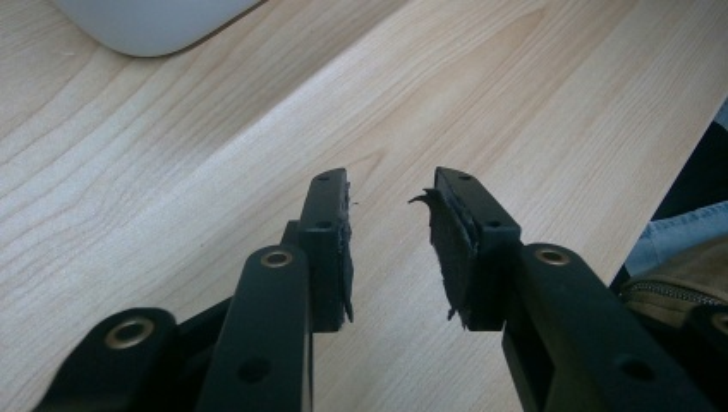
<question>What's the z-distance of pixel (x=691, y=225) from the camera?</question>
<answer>29.9 centimeters</answer>
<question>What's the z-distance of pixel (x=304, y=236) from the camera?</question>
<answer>8.0 centimeters</answer>
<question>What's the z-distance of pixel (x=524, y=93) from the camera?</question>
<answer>20.2 centimeters</answer>
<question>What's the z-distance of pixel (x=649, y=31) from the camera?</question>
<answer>23.6 centimeters</answer>
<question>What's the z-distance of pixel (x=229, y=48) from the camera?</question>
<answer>17.3 centimeters</answer>
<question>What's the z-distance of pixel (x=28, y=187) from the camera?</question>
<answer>14.1 centimeters</answer>
